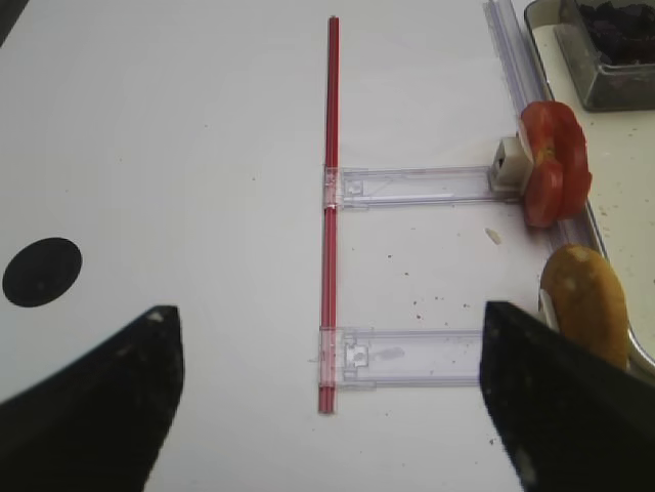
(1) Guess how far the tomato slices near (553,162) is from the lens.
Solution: Approximately 33.8 cm
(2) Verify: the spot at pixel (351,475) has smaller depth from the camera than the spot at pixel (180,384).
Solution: No
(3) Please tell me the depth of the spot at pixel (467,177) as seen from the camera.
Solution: Approximately 40.5 cm
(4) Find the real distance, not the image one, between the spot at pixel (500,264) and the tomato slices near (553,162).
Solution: Approximately 7.9 cm
